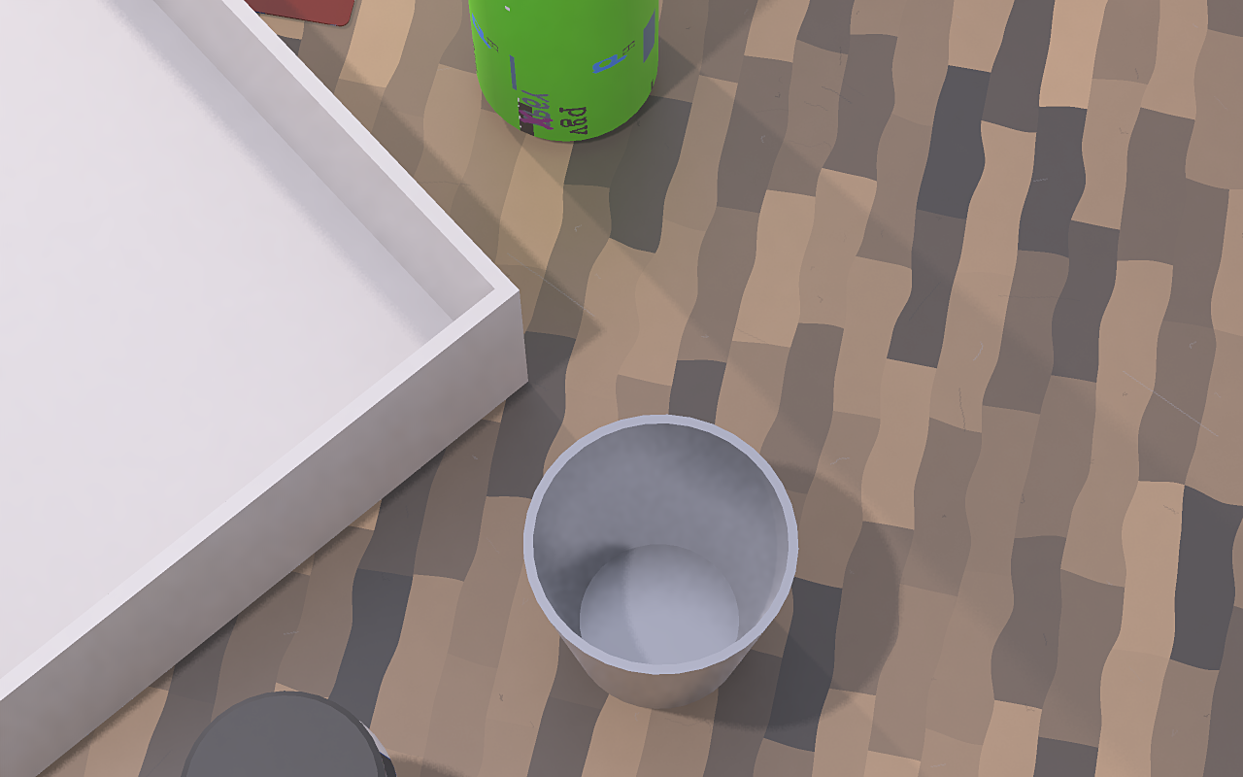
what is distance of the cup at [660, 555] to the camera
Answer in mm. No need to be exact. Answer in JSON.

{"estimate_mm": 926}

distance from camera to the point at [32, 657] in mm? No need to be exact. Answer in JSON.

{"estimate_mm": 840}

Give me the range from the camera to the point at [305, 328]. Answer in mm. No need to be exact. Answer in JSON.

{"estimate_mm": 959}

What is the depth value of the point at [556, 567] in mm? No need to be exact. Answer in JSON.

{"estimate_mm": 881}

